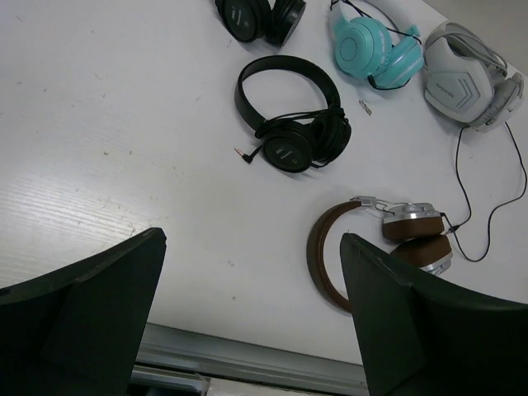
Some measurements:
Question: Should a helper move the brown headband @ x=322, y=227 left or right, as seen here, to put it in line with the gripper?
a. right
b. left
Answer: b

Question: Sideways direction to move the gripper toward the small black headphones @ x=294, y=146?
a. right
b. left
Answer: a

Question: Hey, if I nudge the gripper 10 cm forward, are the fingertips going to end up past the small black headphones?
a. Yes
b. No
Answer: b

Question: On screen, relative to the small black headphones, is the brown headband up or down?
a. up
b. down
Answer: b

